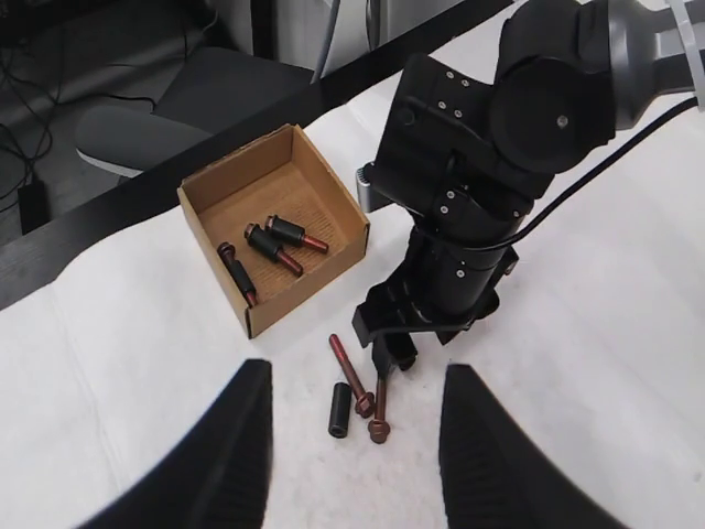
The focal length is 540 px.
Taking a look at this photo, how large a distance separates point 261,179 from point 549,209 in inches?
13.25

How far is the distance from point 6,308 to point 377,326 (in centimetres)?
35.0

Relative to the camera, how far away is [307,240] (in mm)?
536

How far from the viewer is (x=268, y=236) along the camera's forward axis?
53.6cm

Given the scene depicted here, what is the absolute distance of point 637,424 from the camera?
44.6 centimetres

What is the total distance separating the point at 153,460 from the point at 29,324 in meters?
0.179

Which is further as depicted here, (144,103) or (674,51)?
(144,103)

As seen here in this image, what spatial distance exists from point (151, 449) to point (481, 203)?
0.314 meters

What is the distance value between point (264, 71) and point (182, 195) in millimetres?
738

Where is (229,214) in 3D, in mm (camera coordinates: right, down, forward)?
(-130, -28, 570)

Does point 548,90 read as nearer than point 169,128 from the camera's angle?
Yes

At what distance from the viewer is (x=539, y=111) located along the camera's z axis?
27.0cm

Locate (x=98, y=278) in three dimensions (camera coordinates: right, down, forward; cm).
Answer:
(-24.2, 3.5, 52.1)

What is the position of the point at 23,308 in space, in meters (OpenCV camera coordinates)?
(-0.299, 0.061, 0.499)

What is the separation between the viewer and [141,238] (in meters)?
0.553

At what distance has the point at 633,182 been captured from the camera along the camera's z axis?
0.616 m

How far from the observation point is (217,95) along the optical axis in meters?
1.130

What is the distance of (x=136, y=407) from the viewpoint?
0.444m

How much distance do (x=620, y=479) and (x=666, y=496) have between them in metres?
0.034

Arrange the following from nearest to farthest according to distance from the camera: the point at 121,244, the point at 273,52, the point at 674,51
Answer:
the point at 674,51 < the point at 121,244 < the point at 273,52

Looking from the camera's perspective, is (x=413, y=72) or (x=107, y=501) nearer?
(x=413, y=72)

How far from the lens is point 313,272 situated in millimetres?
487

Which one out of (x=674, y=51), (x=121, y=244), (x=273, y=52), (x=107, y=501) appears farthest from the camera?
(x=273, y=52)
